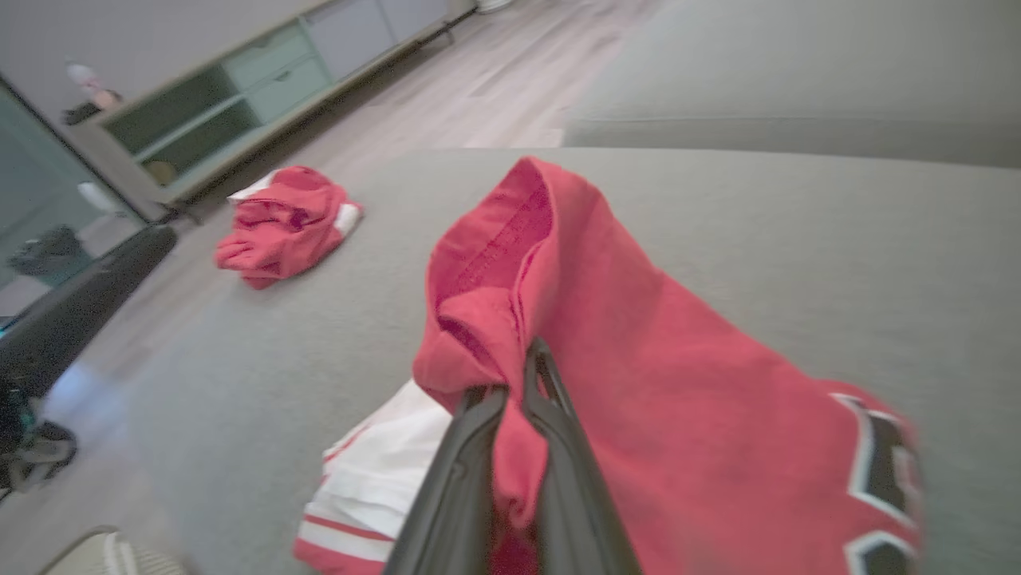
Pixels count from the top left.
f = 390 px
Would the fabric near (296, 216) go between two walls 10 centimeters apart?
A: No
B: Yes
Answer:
A: No
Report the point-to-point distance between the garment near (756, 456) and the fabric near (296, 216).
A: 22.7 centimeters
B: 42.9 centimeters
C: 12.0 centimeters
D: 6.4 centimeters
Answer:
B: 42.9 centimeters
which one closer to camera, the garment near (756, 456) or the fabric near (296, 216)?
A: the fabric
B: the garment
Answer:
B: the garment
